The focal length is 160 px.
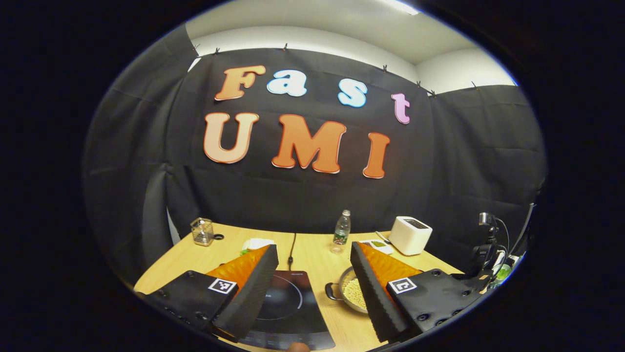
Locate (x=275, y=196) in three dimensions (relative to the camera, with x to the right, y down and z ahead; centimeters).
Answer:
(-19.5, 11.7, 81.7)

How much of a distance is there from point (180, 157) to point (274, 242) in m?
0.775

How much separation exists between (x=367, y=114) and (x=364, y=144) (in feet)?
0.707

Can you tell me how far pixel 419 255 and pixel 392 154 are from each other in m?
0.658

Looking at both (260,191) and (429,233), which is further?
(260,191)

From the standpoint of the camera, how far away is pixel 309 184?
0.818 m

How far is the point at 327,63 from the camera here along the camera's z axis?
74.2 cm

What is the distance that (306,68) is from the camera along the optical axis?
73.3 centimetres

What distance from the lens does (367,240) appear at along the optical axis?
2.270 ft

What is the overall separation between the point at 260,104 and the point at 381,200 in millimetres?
908

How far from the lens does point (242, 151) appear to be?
76.3 cm

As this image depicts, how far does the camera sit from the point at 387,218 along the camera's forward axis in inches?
32.33

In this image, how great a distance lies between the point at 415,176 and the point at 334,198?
0.553 metres

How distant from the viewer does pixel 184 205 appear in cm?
71.2

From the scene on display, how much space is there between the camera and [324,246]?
671 mm

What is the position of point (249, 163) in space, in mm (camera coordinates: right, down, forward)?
(-331, -85, 776)

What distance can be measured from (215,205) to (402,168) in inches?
45.00

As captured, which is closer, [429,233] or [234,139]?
[429,233]

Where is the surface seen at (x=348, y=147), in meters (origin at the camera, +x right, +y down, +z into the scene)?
(0.199, -0.185, 0.809)

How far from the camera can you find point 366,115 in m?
0.806

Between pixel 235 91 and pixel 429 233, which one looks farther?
pixel 235 91
